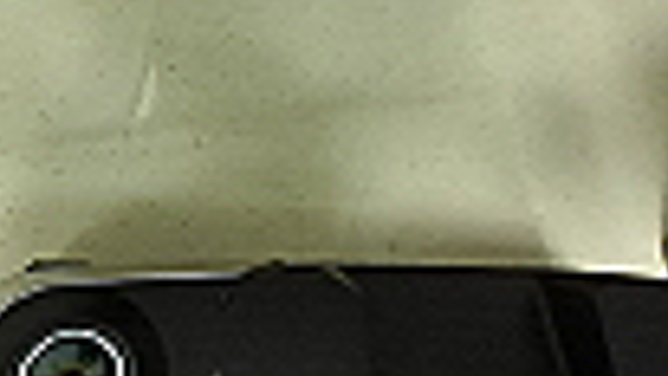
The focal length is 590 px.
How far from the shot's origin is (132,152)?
656mm

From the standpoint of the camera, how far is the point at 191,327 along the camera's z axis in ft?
1.141

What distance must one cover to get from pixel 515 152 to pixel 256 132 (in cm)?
37.9

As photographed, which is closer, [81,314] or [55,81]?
[81,314]

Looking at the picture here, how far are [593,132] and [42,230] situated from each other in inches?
30.58

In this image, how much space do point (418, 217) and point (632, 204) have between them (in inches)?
14.56

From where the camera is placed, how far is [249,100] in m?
0.720

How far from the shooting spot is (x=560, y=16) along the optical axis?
0.946 m

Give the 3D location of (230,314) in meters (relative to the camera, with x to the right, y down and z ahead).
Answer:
(-0.063, 0.076, 0.359)

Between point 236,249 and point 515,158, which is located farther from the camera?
point 515,158

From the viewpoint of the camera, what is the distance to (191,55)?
70.5cm

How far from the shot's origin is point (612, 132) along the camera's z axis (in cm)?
93.1

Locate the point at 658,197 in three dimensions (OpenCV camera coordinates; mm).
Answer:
(499, 14, 936)

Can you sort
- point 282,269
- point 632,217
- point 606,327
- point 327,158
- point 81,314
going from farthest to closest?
point 632,217 > point 327,158 > point 606,327 > point 282,269 > point 81,314

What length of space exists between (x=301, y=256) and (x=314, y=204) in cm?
6.7

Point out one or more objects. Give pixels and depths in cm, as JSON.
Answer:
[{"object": "speckled beige floor", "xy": [295, 94], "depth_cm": 74.4}]

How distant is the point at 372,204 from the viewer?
2.463 feet

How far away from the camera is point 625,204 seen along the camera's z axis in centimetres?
90.8
